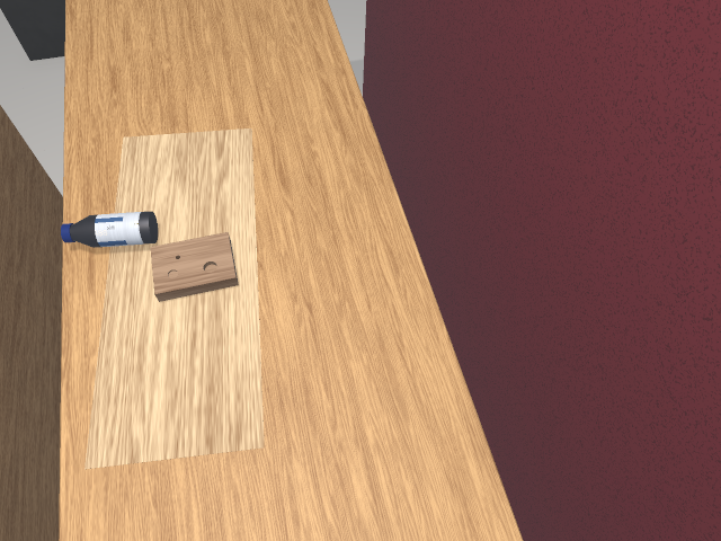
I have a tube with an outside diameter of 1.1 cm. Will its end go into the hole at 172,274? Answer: Yes
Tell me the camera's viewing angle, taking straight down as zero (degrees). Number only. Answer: 31
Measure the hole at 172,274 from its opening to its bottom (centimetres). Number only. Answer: 0.3
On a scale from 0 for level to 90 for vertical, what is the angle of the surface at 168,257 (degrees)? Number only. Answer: 0
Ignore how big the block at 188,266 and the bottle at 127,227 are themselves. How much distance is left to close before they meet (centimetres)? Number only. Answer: 1.0
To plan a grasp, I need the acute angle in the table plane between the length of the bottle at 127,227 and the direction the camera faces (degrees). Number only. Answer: 81
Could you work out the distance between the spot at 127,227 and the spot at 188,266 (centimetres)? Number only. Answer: 11.3
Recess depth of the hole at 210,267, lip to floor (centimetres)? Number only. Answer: 0.9
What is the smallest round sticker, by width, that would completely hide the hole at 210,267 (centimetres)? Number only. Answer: 2.1
